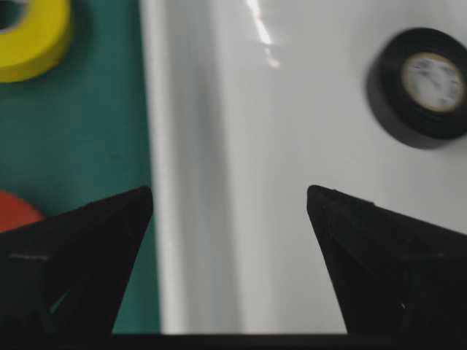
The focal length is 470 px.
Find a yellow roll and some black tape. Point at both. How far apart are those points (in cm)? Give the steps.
Yellow roll: pixel (33, 47), depth: about 25.0 cm
Black tape: pixel (419, 127), depth: about 26.6 cm
Offset across the image: about 21.4 cm
Depth offset = 26.6 - 25.0 = 1.6 cm
Distance = sqrt(offset across the image^2 + depth offset^2) = sqrt(21.4^2 + 1.6^2) = 21.5 cm
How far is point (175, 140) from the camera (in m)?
0.227
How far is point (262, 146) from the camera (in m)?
0.272
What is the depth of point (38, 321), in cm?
8.4
